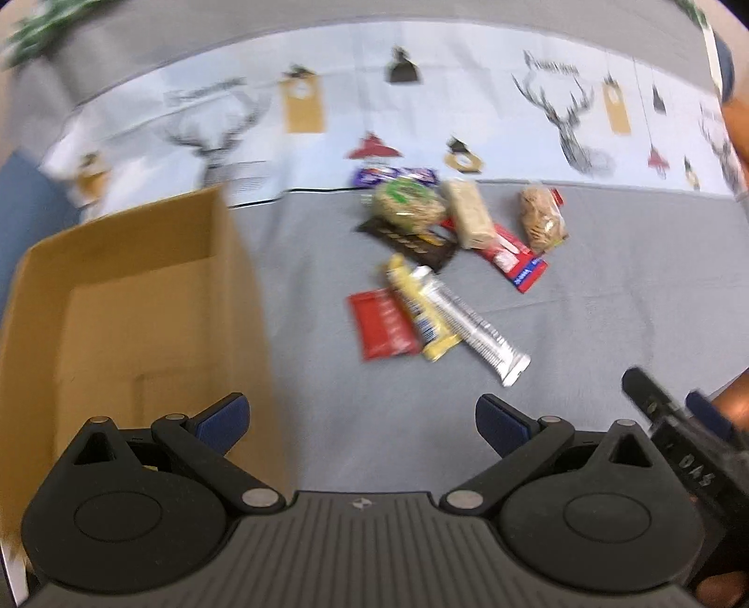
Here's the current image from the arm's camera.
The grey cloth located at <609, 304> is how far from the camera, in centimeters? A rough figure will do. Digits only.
37
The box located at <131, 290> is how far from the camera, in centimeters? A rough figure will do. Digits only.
35
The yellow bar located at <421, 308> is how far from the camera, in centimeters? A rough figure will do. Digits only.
34
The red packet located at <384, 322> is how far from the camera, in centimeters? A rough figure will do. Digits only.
36
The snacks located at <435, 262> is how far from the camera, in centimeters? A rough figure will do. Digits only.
39
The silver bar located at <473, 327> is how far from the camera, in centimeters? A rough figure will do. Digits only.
35
